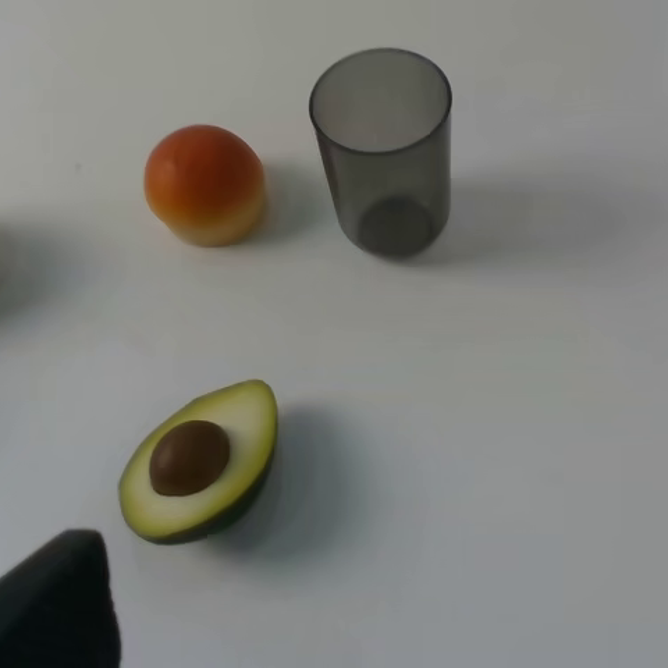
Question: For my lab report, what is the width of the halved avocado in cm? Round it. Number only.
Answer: 8

